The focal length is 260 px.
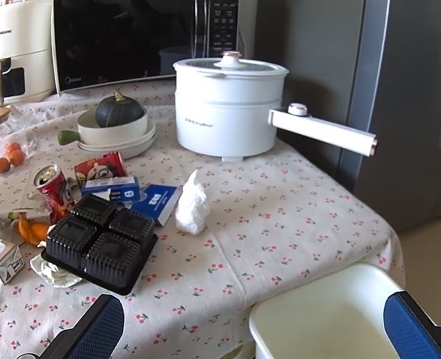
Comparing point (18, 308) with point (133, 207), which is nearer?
point (18, 308)

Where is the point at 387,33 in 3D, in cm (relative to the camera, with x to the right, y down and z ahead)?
(30.6, -28.7, 47.2)

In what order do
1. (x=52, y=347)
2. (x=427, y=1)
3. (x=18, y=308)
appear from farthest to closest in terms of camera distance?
1. (x=427, y=1)
2. (x=18, y=308)
3. (x=52, y=347)

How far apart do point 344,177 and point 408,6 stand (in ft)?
1.370

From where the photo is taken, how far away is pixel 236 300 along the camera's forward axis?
1.005 feet

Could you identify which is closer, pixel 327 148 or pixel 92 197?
pixel 92 197

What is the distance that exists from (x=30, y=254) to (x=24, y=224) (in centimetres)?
4.1

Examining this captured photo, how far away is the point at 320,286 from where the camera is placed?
39.3 centimetres

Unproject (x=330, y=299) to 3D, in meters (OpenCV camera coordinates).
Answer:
(0.168, 0.185, 0.426)

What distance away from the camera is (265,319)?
0.367 metres

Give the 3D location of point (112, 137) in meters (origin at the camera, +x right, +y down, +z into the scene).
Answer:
(-0.208, -0.081, 0.560)

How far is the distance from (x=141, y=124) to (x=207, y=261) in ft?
1.157

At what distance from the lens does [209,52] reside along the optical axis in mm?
712

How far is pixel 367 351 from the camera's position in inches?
16.55

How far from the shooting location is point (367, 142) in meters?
0.478

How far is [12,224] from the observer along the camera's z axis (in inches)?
14.42

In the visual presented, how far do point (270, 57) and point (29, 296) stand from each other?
880mm

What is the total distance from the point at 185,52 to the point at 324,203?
1.623 feet

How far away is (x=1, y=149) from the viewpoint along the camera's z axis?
2.078 feet

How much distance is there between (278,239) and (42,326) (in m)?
0.311

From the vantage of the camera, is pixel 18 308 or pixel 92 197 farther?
pixel 92 197

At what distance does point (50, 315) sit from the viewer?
0.910 ft

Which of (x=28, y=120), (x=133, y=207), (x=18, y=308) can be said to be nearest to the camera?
(x=18, y=308)
